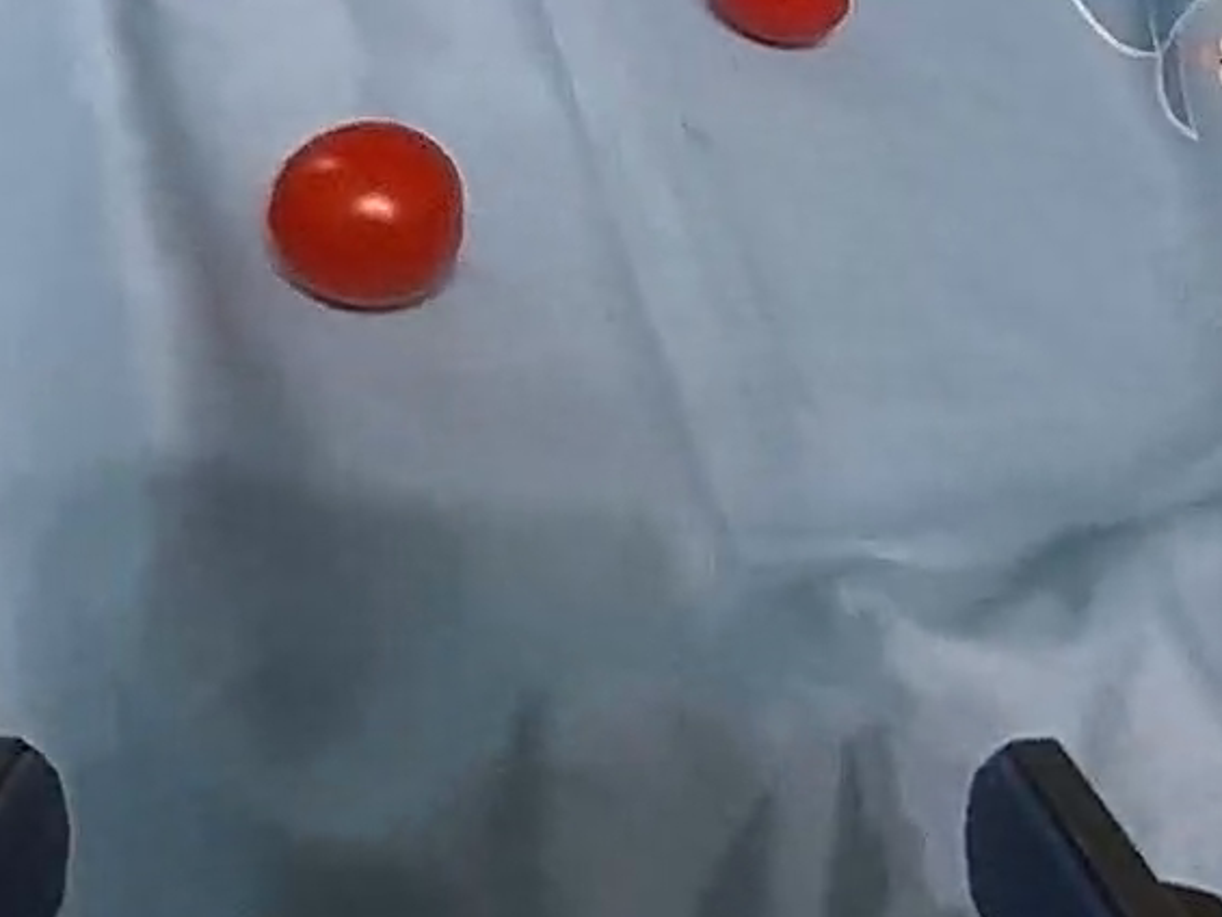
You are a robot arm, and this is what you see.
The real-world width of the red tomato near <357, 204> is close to 0.031 meters.
